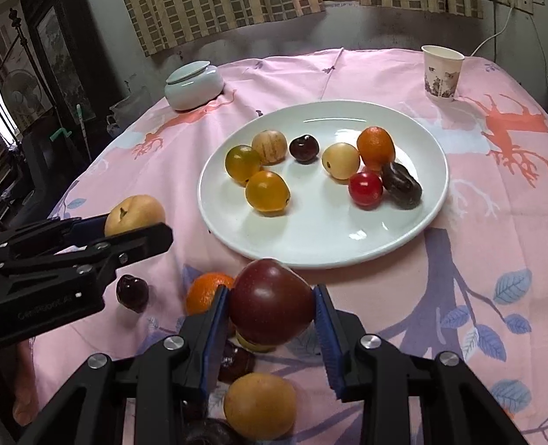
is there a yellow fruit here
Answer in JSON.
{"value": true}
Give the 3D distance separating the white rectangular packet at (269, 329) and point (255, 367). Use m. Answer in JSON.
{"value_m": null}
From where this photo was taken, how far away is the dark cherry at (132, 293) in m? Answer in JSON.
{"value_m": 0.218}
